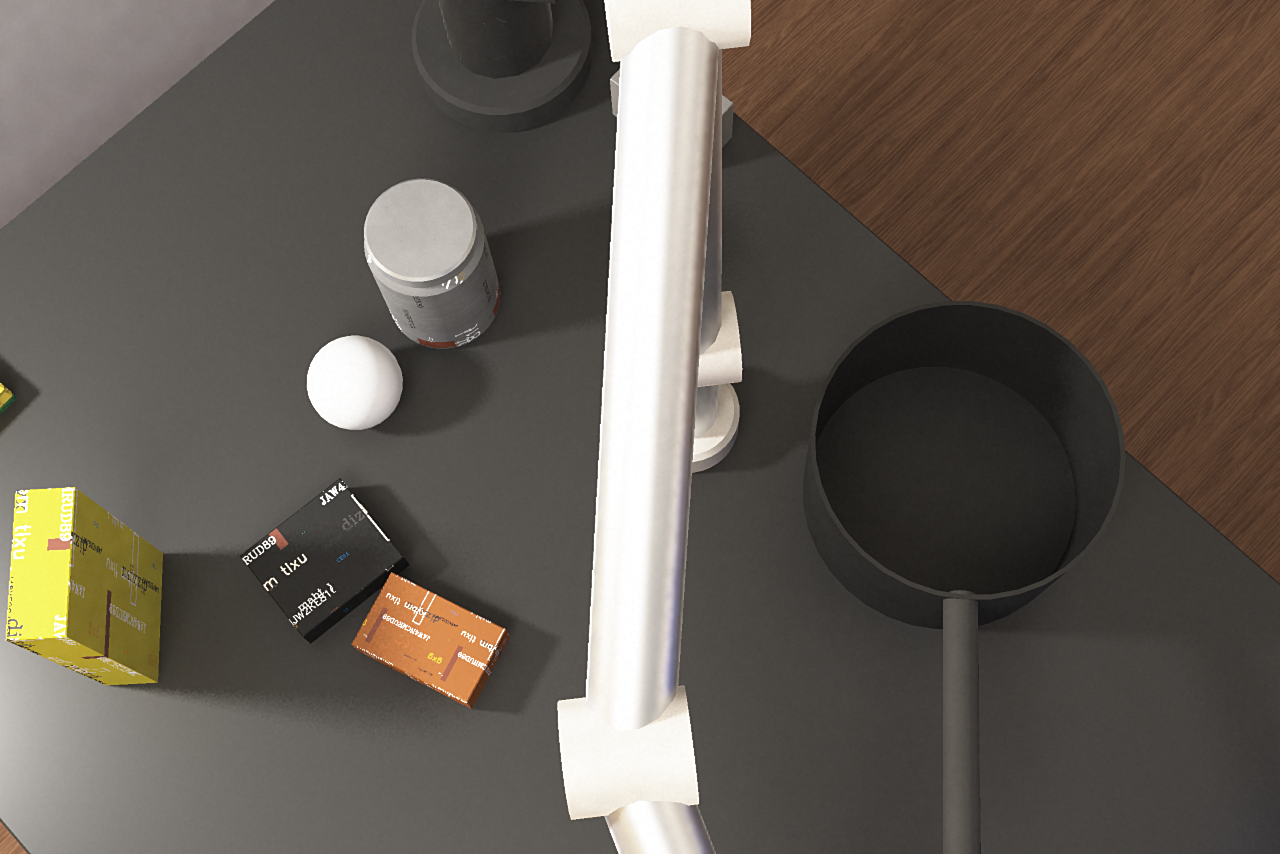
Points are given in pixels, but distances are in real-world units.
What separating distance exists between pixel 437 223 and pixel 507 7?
0.555ft

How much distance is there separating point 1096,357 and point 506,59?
926 millimetres

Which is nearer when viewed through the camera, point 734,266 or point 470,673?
point 470,673

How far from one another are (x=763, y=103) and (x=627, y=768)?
1.34 metres

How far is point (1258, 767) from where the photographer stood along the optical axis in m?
1.08

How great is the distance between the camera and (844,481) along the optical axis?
1143 mm

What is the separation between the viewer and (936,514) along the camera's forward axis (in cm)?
113.4

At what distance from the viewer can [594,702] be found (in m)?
0.76

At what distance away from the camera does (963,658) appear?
0.98 metres

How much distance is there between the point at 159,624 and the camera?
112.6cm

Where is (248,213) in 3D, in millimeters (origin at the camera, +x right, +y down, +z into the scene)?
(-296, -161, 1223)

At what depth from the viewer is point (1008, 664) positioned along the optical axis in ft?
3.62

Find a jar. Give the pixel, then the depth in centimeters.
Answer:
(432, 263), 107.0 centimeters

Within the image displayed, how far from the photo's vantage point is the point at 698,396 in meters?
1.04

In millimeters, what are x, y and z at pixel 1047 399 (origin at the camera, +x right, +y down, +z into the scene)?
(285, -19, 1130)

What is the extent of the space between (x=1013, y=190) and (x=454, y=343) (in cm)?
96.7

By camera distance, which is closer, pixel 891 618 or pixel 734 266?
pixel 891 618
